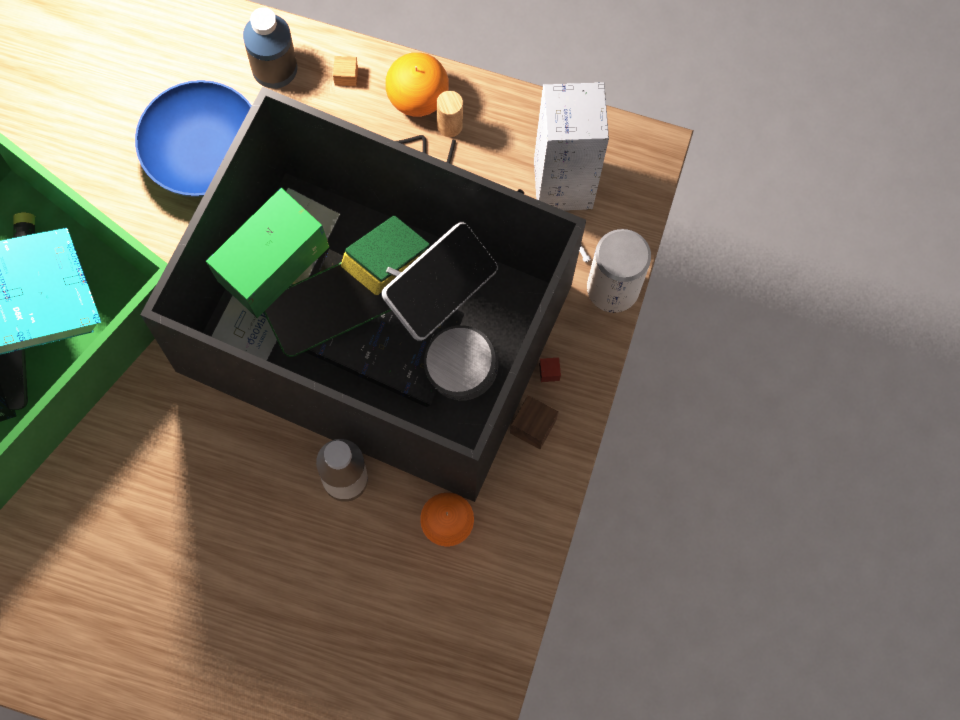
Can you tell how far the bowl @ (x=189, y=134) is from the camera? [centimetres] Number only.
Answer: 194
What depth would a depth sensor at the camera report for the cube @ (x=534, y=422)? [centimetres] Number only.
Answer: 180
how far is it the cube @ (x=534, y=422) to the bowl @ (x=189, y=134)
[centimetres] Number only.
Answer: 58
How far is the box @ (x=570, y=144) from me, looking through this camera? [centimetres] Number only.
Answer: 173
what is distance of the phone @ (x=321, y=310) to the camera
[centimetres] Number only.
Answer: 176
